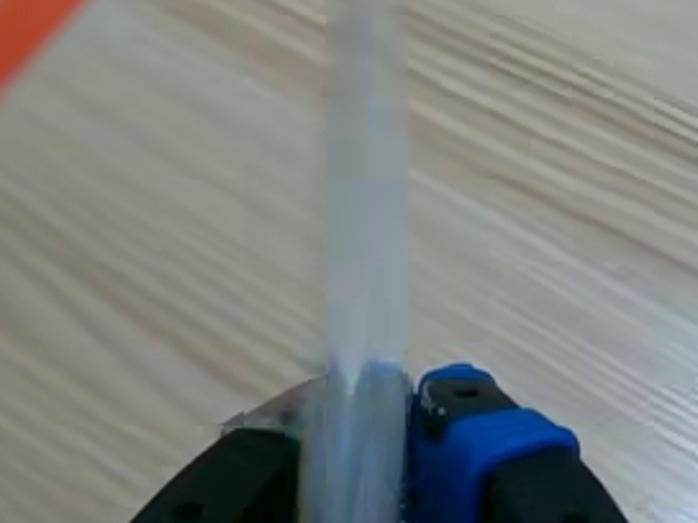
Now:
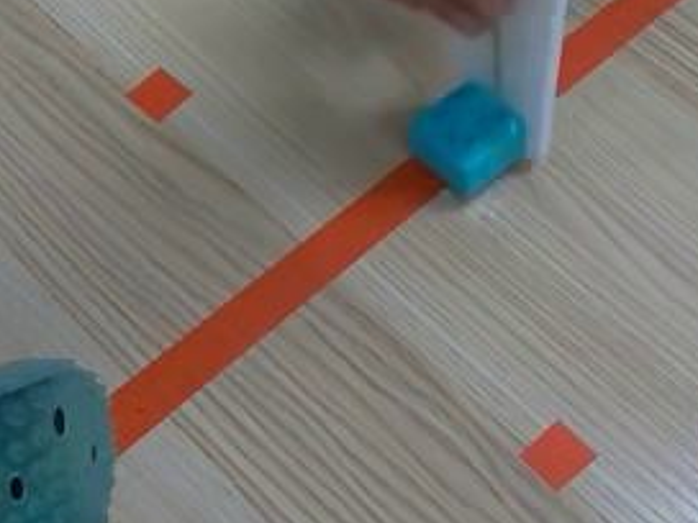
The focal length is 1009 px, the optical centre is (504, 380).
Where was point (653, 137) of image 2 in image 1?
[172, 127]
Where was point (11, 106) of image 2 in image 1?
out of view
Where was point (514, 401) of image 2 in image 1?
out of view
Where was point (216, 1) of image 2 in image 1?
out of view
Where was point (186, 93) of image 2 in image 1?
out of view
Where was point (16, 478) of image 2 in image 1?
on the gripper
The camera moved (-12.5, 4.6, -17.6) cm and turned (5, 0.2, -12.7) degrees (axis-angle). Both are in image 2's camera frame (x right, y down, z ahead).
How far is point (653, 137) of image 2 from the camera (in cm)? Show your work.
Same point in image 1: (172, 127)
Lens distortion: small
Without the rotation = (172, 127) rotated by (-5, -0.2, 12.7) degrees = (228, 153)
Shift in x = 228 - 653 = -425 px
Pixels from centre = 228 - 504 = -276 px
Depth = (focal length * move right - pixels from centre * move ahead) / shift = (1009 * (-12.5) - (-276) * (-17.6)) / (-425) = (-12612.5 - 4857.6) / (-425) = -17470.1 / (-425) = 41.1 cm
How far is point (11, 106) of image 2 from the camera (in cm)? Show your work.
Same point in image 1: out of view, so can't triangulate
Depth by eye ~ 39.5 cm
